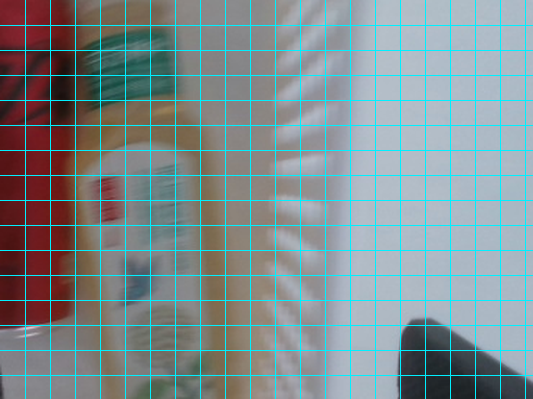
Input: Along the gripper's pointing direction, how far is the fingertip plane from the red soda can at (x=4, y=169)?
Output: Only counting the approach direction, the red soda can at (x=4, y=169) is forward of the fingertip plane by 13.4 cm.
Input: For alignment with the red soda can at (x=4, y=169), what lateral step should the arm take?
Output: The off-center distance of the red soda can at (x=4, y=169) from the gripper centerline is 7.1 cm left.
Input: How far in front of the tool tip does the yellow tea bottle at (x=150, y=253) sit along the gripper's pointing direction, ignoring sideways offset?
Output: Looking down the gripper's axis, the fingertips are behind the yellow tea bottle at (x=150, y=253) by 12.1 cm.
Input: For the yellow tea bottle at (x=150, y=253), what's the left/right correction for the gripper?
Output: Lining my fingers up with the yellow tea bottle at (x=150, y=253) takes a sideways move of 1.6 cm left.
